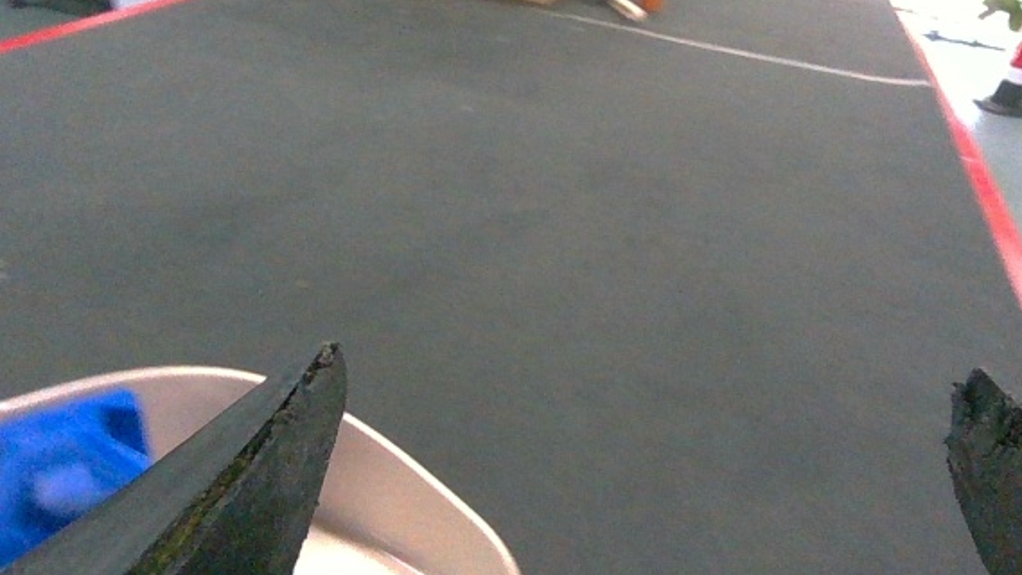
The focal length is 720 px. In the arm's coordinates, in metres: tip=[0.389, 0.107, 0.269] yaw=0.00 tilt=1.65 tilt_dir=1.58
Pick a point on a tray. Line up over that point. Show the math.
Tray: pixel (405, 525)
Where the gripper would land: below the picture
Gap right in the picture: about -0.051 m
Gap up in the picture: about 0.092 m
Picture right, in the arm's axes = (cos(yaw), sin(yaw)) = (cos(0.00), sin(0.00)) = (1.000, 0.000)
Picture up, in the arm's axes = (-sin(yaw), cos(yaw)) = (0.000, 1.000)
Move = gap right * picture right + gap up * picture up = -0.051 * (1.000, 0.000) + 0.092 * (0.000, 1.000) = (-0.051, 0.092) m
Goal = tip + move = (0.389, 0.107) + (-0.051, 0.092) = (0.338, 0.199) m
Length of the move = sqrt((-0.051)^2 + 0.092^2) = 0.105 m
Already lined up (within 0.02 m)? 0.105 >= 0.02, so no
